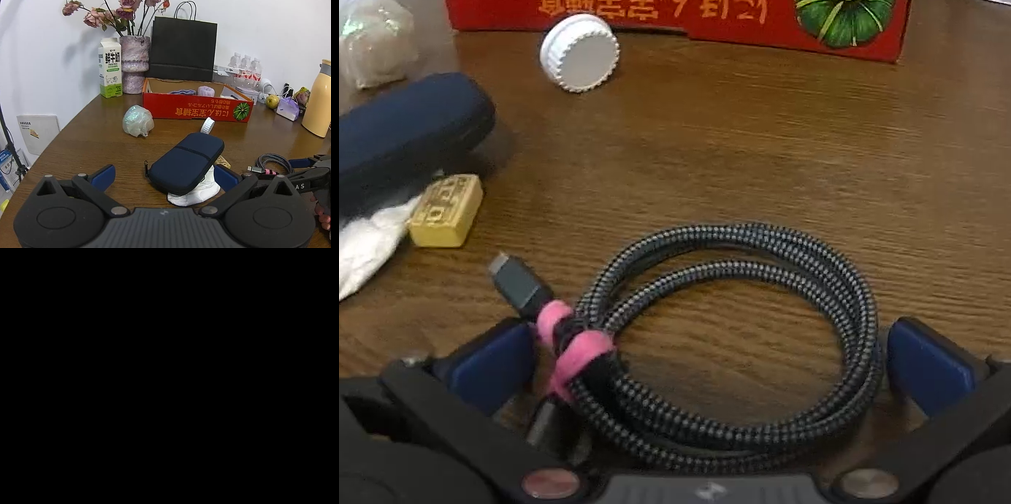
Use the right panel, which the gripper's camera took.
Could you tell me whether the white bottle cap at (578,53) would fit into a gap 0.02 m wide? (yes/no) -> no
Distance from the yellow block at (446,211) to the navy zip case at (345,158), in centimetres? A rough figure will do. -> I get 5 cm.
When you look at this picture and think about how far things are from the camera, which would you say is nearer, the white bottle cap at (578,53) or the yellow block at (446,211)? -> That's the yellow block.
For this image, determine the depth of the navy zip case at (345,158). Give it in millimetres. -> The navy zip case at (345,158) sits about 172 mm away.
